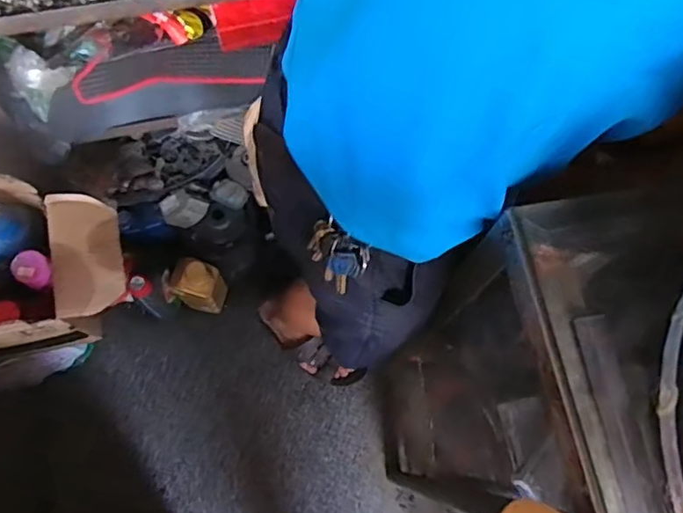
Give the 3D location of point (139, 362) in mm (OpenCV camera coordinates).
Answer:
(-457, 241, 1274)

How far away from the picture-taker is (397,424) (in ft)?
3.994

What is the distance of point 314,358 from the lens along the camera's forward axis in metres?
1.259

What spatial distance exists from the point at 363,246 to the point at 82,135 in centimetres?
66.5

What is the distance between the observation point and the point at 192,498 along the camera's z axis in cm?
119.3

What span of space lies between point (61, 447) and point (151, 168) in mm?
599

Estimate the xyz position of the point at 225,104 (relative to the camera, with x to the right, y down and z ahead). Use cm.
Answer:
(-20.1, -26.2, 97.8)

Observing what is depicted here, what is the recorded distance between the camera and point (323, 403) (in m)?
1.252

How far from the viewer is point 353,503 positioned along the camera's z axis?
1.220 metres

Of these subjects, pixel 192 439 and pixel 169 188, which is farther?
pixel 192 439

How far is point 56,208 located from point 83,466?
57.3 centimetres

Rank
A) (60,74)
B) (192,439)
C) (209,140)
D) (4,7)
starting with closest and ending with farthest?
(4,7) < (60,74) < (209,140) < (192,439)

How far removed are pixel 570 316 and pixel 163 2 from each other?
0.632m

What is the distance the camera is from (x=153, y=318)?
1.306 m

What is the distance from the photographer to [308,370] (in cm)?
125.8

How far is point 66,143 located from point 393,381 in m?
0.780

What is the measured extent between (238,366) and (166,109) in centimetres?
59.7

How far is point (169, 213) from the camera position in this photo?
1135mm

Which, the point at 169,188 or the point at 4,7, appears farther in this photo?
the point at 169,188

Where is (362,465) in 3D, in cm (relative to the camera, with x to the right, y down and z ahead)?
(4.5, 45.6, 123.5)

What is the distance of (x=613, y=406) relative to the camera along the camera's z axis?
0.421 metres

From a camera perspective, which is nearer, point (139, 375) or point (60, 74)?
point (60, 74)

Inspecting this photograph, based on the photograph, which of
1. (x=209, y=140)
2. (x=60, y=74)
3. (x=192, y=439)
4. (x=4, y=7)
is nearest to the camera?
(x=4, y=7)
